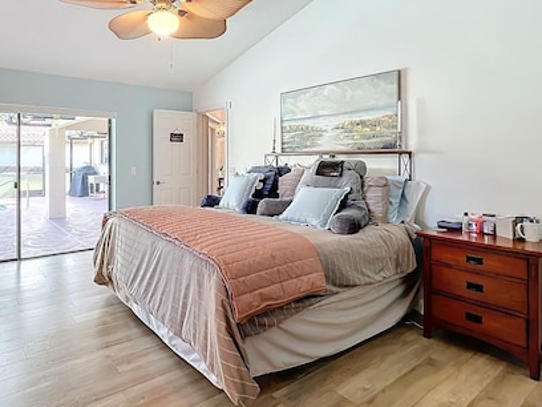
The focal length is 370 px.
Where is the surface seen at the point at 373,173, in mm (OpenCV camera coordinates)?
(972, -317, 3790)

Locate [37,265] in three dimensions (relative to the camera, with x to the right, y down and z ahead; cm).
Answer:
(-289, 77, 426)

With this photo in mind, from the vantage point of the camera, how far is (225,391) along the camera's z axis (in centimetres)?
202

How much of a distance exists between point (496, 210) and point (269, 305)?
2037 millimetres

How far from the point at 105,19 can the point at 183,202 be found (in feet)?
10.6

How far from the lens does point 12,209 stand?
4911mm

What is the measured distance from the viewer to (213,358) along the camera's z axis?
205cm

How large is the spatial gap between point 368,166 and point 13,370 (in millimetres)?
3334

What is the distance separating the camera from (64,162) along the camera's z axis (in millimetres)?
6276

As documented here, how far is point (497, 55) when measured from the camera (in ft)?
9.60

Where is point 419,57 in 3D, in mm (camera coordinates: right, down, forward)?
(1267, -1290, 3323)

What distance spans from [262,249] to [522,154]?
2.07 m

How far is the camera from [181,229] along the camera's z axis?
8.41 feet

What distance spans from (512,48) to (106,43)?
3.89 m

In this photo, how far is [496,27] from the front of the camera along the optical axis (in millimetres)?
2904

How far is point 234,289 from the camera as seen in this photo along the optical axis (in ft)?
6.40

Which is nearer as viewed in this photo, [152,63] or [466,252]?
[466,252]

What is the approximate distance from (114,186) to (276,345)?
12.9 ft

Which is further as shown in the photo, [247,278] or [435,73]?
[435,73]

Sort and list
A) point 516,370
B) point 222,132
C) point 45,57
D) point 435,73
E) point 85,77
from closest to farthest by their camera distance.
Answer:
point 516,370 → point 435,73 → point 45,57 → point 85,77 → point 222,132

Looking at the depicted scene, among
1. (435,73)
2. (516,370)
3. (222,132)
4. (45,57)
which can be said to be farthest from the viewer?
(222,132)

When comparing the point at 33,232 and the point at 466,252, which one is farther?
the point at 33,232

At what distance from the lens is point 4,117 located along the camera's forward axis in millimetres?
4307
